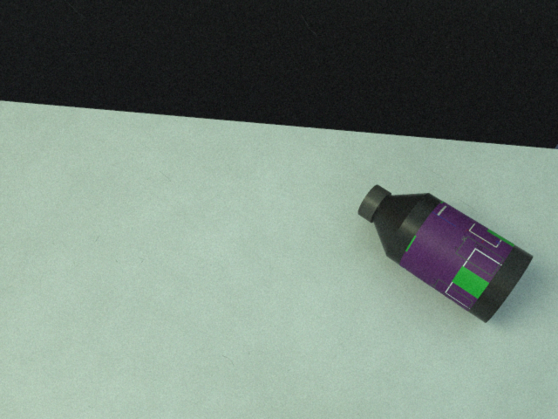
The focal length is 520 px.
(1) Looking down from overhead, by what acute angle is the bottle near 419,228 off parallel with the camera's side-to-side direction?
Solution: 40 deg
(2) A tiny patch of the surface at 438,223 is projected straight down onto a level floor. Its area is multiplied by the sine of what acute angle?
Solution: 83 deg
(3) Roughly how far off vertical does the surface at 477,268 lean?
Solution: 59 deg
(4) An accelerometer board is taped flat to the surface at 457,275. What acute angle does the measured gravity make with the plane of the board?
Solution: 35 deg
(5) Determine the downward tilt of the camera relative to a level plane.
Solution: 57 deg
